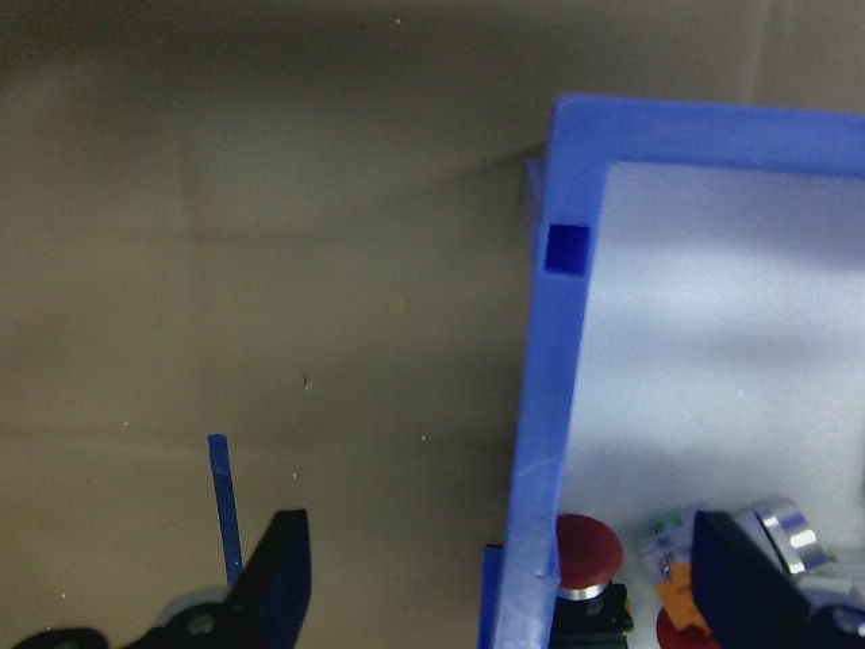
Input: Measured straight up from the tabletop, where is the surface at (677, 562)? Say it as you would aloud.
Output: six centimetres
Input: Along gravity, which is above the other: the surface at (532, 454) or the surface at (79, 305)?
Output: the surface at (532, 454)
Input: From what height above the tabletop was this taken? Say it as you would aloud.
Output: twenty-seven centimetres
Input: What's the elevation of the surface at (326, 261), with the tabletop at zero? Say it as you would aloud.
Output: zero centimetres
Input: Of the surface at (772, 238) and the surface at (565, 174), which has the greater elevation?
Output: the surface at (565, 174)
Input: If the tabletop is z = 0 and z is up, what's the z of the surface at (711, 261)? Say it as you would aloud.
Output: two centimetres
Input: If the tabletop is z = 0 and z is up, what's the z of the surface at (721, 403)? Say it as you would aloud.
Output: two centimetres
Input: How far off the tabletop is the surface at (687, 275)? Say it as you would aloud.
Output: two centimetres
